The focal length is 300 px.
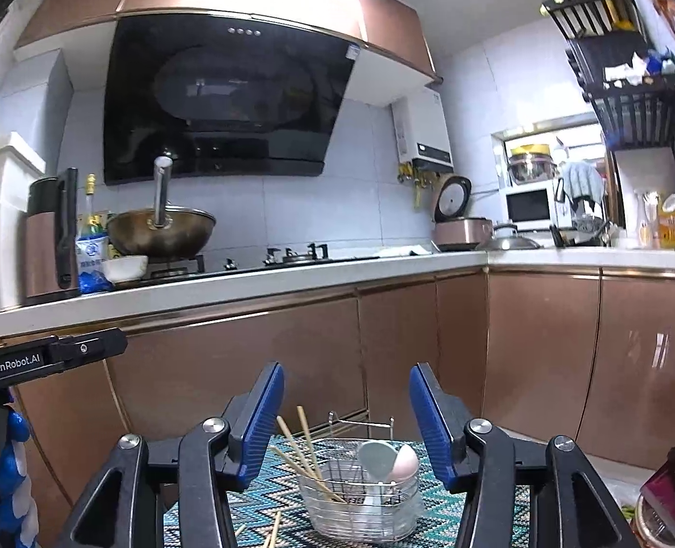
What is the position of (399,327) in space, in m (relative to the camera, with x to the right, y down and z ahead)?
(0.167, 0.144, 0.779)

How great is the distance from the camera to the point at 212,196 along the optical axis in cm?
105.5

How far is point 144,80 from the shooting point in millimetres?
630

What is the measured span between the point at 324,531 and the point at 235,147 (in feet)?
3.67

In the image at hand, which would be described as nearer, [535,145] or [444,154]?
[535,145]

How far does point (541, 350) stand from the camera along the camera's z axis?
835 millimetres

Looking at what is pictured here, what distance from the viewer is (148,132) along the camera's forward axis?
2.482 feet

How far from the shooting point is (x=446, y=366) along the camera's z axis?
35.36 inches

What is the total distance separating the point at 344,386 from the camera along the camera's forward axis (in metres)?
0.69

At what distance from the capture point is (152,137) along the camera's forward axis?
2.549ft

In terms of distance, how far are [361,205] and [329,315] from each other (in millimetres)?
871

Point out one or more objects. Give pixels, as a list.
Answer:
- wire basket (364, 508)

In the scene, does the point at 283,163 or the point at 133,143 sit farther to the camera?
the point at 283,163

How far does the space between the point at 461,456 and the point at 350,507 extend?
0.957 ft

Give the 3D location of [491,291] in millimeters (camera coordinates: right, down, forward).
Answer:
(579, 58, 1009)

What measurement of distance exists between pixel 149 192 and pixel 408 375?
1.09 m

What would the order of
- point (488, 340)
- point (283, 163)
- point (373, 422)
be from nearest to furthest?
point (373, 422) → point (488, 340) → point (283, 163)

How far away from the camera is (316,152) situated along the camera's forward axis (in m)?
1.17
